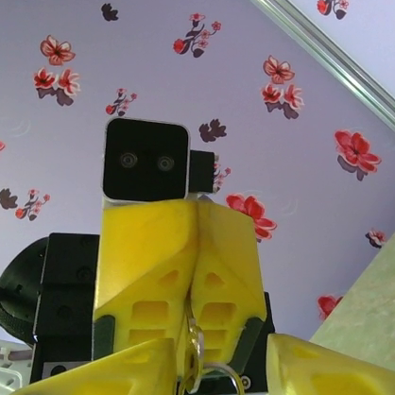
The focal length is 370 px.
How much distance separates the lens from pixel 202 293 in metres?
0.098

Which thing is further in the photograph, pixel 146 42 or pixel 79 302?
pixel 146 42

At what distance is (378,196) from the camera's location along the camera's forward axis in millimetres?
770

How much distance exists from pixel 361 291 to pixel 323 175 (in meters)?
0.260

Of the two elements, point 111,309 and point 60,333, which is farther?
point 60,333

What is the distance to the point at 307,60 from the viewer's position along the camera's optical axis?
2.646 feet

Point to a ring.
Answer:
[232, 373]

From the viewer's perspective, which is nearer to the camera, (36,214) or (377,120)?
(36,214)

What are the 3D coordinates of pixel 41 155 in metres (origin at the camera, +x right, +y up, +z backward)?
(-0.307, 0.082, -0.738)

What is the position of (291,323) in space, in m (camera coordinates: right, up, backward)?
(0.187, -0.251, -0.715)

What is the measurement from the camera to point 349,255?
745mm

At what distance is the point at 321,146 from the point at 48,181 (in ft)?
1.846

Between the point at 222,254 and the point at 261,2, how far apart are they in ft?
2.791

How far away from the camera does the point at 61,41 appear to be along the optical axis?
30.76 inches

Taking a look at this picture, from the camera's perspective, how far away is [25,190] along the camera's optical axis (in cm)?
72.6

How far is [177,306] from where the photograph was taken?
10.0 centimetres

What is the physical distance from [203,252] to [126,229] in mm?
26

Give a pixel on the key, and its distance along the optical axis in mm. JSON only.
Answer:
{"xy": [197, 334], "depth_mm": 105}

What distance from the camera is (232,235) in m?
0.101
